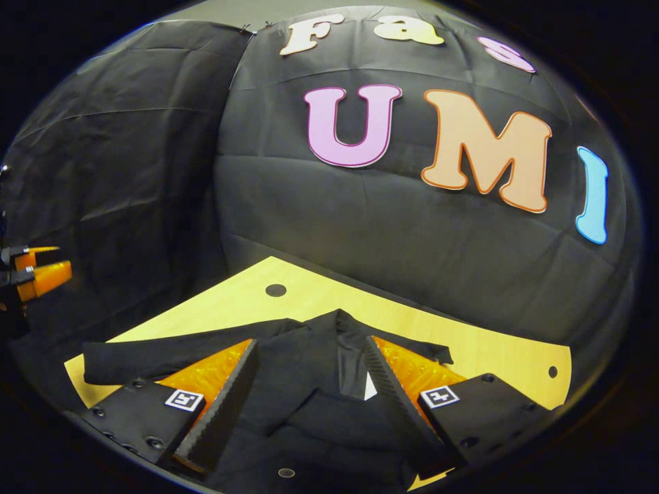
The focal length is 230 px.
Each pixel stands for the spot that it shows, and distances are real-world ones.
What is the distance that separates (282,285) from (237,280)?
135 mm

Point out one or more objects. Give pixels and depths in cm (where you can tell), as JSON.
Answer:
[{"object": "table", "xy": [490, 354]}, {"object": "sleeve", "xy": [167, 354], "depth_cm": 28.6}, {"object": "garment", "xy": [311, 412], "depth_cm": 24.9}]

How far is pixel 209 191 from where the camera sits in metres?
0.829

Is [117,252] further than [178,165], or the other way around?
[178,165]

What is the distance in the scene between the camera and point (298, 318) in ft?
1.553

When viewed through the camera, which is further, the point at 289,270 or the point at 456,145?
the point at 289,270

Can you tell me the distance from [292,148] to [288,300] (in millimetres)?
518

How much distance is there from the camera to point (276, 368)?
31.7 cm

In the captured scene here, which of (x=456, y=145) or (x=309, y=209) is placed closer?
(x=456, y=145)

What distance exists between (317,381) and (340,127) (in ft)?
2.239

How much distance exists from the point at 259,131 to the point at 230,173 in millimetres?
238

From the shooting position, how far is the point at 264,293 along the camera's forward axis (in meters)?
0.549

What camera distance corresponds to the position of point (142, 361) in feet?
0.823

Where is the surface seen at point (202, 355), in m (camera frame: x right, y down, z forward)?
(-0.218, 0.210, 0.302)

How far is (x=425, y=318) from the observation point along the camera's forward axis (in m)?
0.505

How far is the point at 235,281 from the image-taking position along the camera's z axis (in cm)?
58.6

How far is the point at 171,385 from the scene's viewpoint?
2.55 inches

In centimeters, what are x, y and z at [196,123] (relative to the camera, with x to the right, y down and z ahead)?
(-48.6, -56.4, 64.1)
